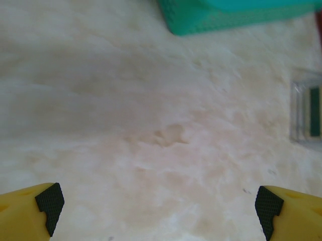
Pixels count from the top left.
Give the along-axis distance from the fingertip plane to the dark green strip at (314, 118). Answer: About 219 mm
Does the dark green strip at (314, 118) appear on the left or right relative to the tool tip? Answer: Right
